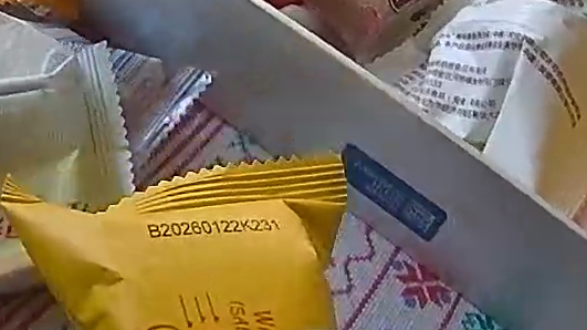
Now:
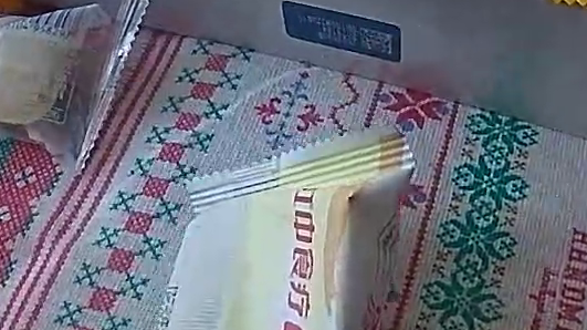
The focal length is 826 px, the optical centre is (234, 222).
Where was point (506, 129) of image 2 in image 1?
out of view
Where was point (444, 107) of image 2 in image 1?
[448, 296]
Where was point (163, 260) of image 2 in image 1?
out of view
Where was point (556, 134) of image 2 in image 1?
out of view
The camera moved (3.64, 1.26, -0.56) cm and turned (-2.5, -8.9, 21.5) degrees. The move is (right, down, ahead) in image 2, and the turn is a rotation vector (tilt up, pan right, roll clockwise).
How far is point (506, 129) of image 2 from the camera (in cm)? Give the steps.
Match in image 1: out of view, so can't triangulate
Depth ≈ 20.7 cm
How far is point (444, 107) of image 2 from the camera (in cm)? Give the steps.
Match in image 1: (448, 296)
Lens distortion: too large to triangulate
Depth ≈ 21.3 cm
